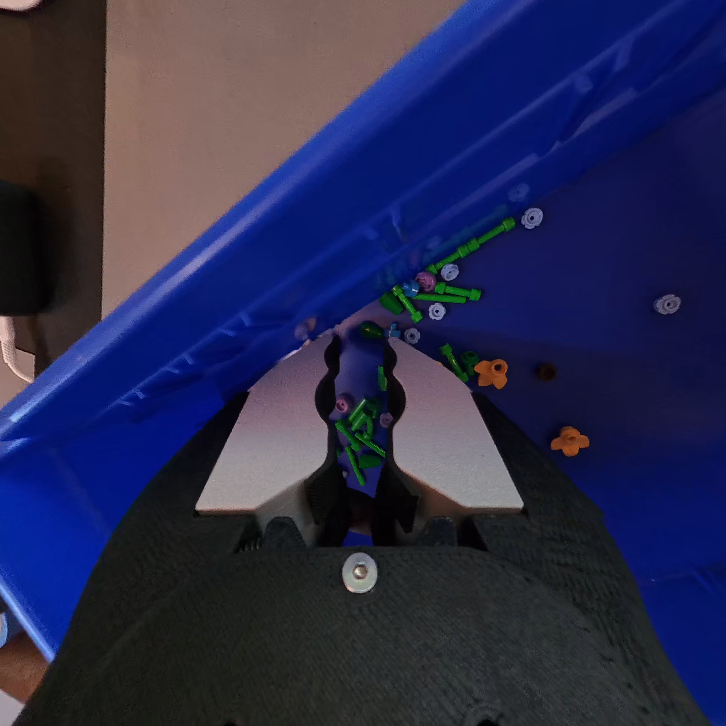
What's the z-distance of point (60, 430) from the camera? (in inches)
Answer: It's 3.7 inches away.
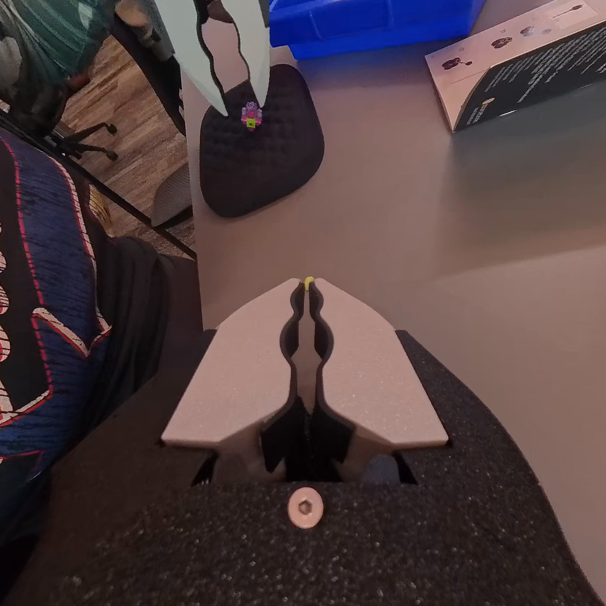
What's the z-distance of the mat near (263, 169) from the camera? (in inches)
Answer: It's 10.2 inches away.
